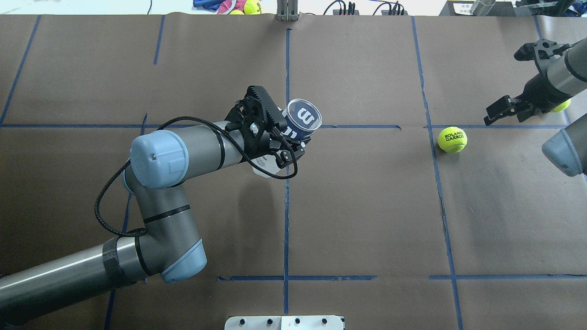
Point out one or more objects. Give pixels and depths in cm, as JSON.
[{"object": "yellow tennis ball on desk", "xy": [250, 7], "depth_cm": 111.6}, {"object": "aluminium frame post", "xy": [287, 10], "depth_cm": 99.2}, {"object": "blue and pink cloth", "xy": [222, 6], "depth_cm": 116.8}]
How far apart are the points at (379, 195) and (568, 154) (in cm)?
38.8
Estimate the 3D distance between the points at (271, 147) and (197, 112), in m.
0.423
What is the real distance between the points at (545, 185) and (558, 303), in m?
0.291
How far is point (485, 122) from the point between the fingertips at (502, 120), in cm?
5.7
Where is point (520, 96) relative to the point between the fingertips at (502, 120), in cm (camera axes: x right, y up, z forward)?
-2.9, 3.5, -10.1
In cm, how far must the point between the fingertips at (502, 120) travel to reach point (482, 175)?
15.6
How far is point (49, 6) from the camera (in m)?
1.177
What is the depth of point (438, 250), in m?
0.785
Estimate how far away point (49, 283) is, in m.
0.465
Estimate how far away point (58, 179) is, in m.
0.834
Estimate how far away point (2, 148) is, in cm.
85.9
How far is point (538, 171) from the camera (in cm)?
85.5
